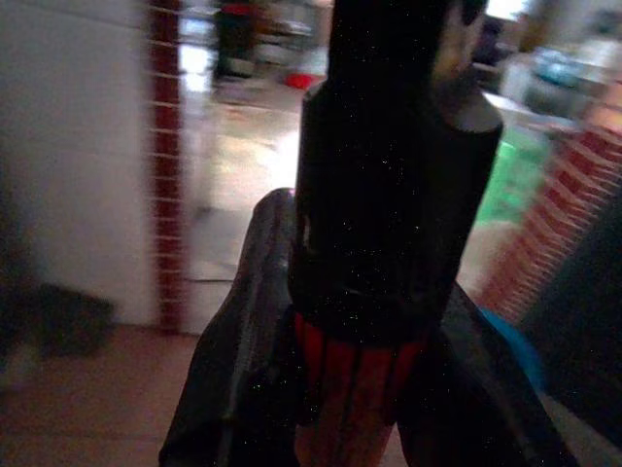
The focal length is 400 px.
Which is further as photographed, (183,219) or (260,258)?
(183,219)

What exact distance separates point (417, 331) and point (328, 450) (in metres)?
0.036

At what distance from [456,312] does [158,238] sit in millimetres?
908

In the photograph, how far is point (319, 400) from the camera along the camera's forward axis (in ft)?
0.225

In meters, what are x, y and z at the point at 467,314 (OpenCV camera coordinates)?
(0.025, 0.014, 0.065)

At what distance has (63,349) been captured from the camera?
93.0 cm

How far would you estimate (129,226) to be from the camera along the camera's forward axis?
88.6cm

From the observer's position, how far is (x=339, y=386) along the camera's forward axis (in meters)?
0.065

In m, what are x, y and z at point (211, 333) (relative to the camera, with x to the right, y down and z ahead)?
(-0.016, 0.016, 0.062)

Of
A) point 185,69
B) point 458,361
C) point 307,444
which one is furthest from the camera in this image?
point 185,69

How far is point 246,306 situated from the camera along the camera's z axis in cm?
6.2

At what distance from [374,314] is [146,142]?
0.818m

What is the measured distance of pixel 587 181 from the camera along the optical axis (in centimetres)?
92.0

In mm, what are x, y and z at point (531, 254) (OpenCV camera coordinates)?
(574, 64, 1045)

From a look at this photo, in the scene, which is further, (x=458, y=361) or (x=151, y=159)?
(x=151, y=159)

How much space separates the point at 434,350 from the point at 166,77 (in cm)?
75.6

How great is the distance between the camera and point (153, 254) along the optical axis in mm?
922

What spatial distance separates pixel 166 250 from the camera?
0.910 meters

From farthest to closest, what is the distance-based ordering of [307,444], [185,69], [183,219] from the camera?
[183,219] → [185,69] → [307,444]

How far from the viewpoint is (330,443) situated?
0.076 meters

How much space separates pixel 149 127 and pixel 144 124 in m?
0.011

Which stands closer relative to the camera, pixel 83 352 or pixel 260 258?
pixel 260 258

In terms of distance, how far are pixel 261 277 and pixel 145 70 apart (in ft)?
2.466
